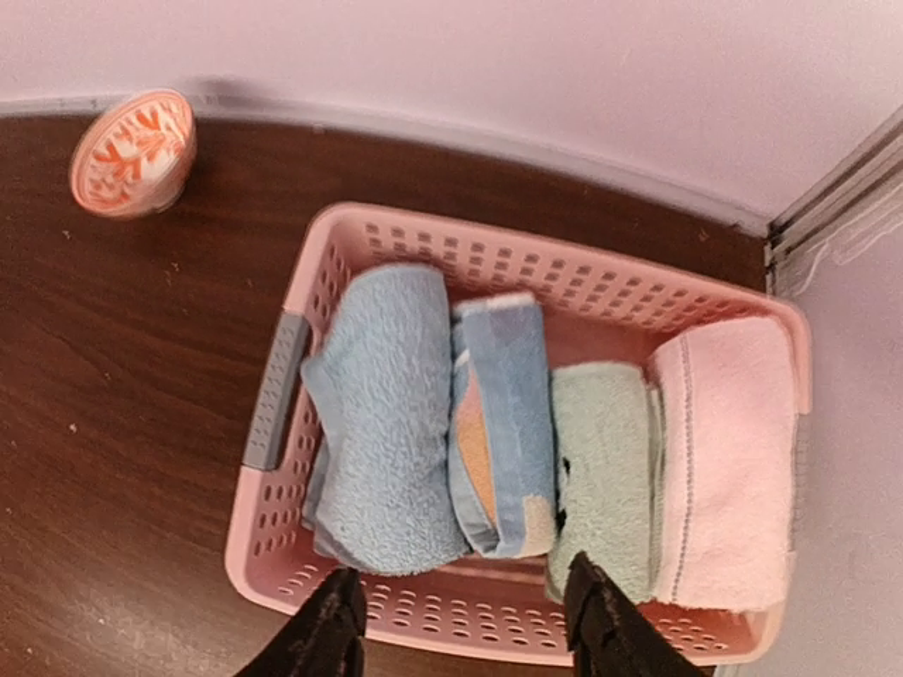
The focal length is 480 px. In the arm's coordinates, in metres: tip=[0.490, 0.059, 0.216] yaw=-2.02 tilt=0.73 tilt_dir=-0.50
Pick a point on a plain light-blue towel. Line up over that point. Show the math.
Plain light-blue towel: at (377, 384)
Spot straight below the gripper: (452, 533)
Gap right in the image ≈ -0.037 m
Gap up in the image ≈ 0.074 m
Image right, in the arm's axes = (cos(yaw), sin(yaw)) = (cos(-2.02), sin(-2.02)) = (-0.434, -0.901)
Image up, in the arm's axes = (-sin(yaw), cos(yaw)) = (0.901, -0.434)
Move = gap right * image right + gap up * image up = -0.037 * (-0.434, -0.901) + 0.074 * (0.901, -0.434) = (0.083, 0.001) m
Goal = tip + move = (0.490, 0.059) + (0.083, 0.001) = (0.573, 0.060) m
Distance to move = sqrt(0.083^2 + 0.001^2) = 0.083 m
Lined up to begin with (within 0.02 m)? 0.083 >= 0.02, so no
